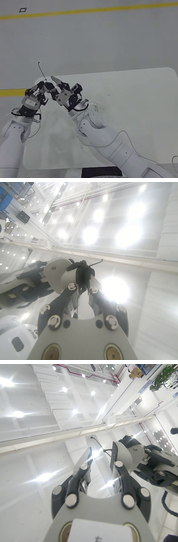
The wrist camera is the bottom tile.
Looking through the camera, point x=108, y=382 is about 17.9 feet away.
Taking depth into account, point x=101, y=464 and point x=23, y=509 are 13.0 feet apart.
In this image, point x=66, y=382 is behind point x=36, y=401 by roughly 2.4 feet.
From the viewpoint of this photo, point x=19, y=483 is 12.9 feet away.
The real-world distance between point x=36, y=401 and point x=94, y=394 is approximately 12.4 feet.
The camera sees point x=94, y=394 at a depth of 17.7 feet.
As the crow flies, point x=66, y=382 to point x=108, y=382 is 10.8 feet.
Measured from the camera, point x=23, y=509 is 11.6 feet away.
